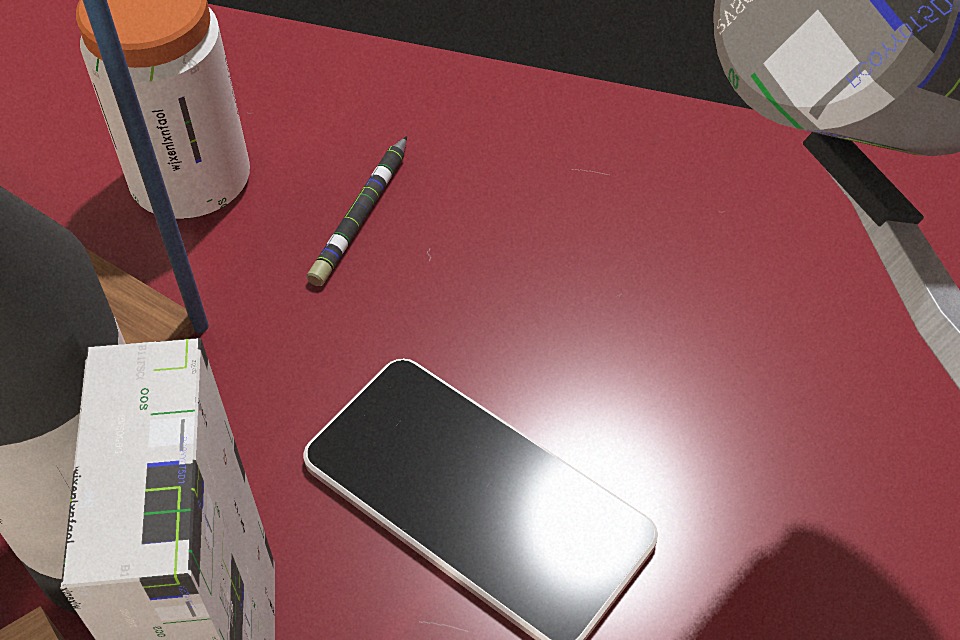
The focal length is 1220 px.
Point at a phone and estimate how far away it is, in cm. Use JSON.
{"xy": [483, 502], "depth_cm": 56.4}
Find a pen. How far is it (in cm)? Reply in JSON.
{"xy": [356, 214], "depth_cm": 66.7}
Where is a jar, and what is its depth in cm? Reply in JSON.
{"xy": [174, 101], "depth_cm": 60.4}
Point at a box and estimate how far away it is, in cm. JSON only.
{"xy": [163, 504], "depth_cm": 37.3}
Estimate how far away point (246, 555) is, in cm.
47.1
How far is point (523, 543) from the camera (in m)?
0.552
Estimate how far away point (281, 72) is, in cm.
74.8
